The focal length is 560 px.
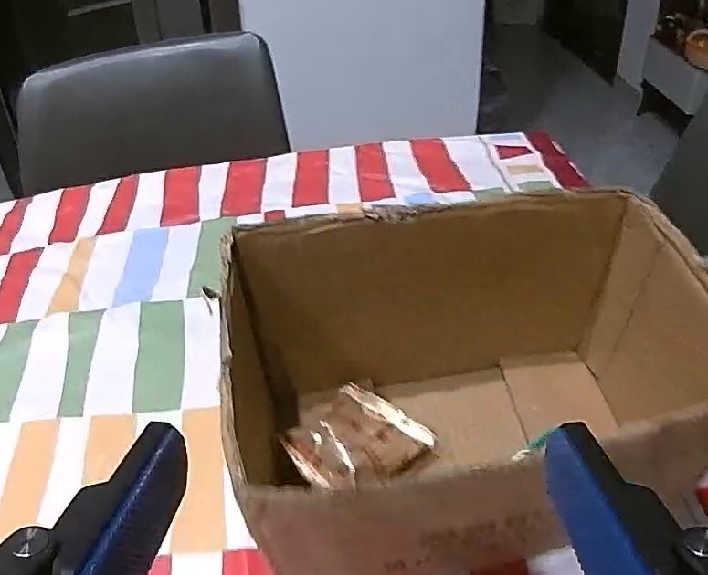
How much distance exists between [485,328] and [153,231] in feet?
1.115

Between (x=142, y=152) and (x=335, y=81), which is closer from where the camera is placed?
(x=142, y=152)

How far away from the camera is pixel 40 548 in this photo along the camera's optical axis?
72mm

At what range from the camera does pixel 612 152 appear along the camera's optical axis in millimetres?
2027

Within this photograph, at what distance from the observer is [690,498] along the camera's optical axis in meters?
0.298

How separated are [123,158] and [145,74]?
11.3 cm

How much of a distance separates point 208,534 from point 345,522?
0.159 m

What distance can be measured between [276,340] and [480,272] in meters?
0.124

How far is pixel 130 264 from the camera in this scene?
1.610ft

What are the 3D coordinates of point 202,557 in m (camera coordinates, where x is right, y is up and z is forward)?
(-0.089, -0.158, 0.295)

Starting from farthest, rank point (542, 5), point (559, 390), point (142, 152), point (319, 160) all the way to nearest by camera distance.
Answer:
point (542, 5) → point (142, 152) → point (319, 160) → point (559, 390)

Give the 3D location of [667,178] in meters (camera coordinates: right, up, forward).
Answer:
(0.468, 0.163, 0.736)

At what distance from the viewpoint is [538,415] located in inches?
13.71

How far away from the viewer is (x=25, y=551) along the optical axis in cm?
7.1

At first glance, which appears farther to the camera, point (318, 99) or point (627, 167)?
point (627, 167)

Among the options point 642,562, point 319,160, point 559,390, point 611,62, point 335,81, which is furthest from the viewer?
point 611,62

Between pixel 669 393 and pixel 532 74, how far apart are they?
105.52 inches

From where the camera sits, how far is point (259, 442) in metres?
0.254

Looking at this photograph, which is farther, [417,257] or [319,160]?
[319,160]

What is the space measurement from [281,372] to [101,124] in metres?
0.501

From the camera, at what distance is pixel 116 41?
2874mm

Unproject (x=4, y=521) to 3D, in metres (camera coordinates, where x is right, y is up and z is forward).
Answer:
(-0.237, -0.159, 0.303)

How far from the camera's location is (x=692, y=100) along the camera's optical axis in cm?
183.9
